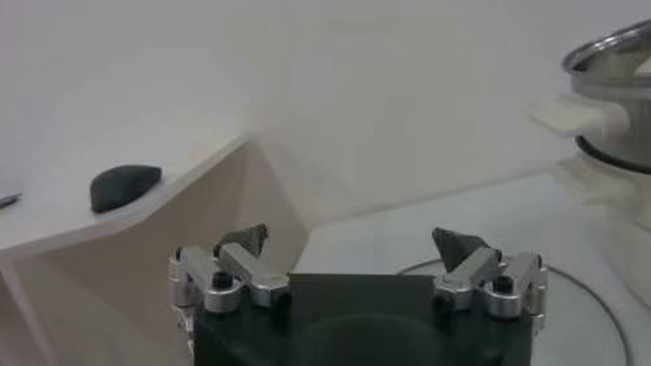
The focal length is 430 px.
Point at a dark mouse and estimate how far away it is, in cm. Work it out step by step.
Pixel: (123, 181)
Edge pixels: (91, 196), (160, 170)
Size in the image = sqrt((160 - 91)^2 + (196 - 170)^2) = 74 px
Physical size ≈ 9.0 cm
Depth = focal length * physical size / size in the image = 430 * 9.0 / 74 = 52.3 cm
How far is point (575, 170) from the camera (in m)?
0.39
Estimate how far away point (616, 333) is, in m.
0.36
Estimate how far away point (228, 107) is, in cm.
76.3
